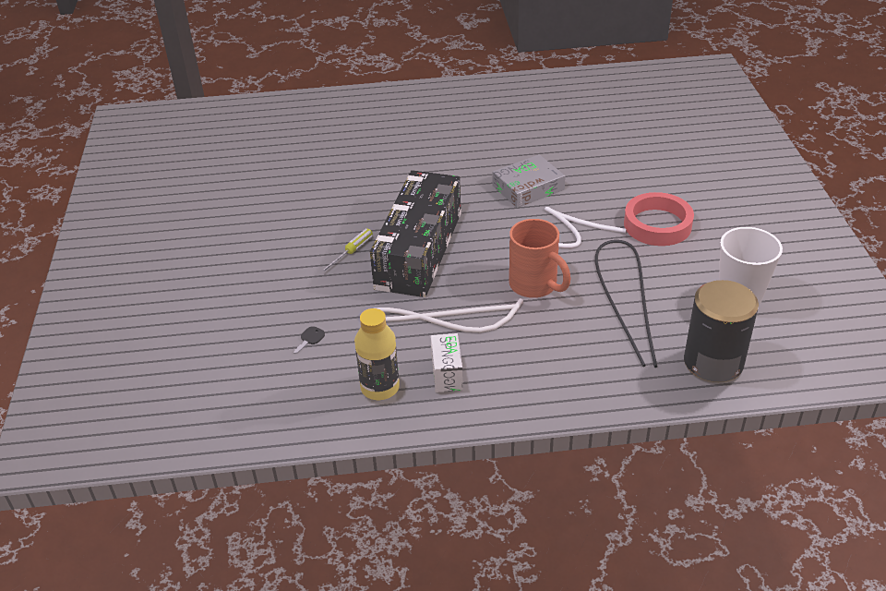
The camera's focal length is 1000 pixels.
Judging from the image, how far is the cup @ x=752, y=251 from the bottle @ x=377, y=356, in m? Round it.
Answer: The distance is about 0.5 metres.
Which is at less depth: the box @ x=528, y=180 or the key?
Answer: The key is nearer.
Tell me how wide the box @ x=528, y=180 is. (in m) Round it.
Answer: About 0.1 metres.
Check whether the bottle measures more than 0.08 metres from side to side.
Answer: no
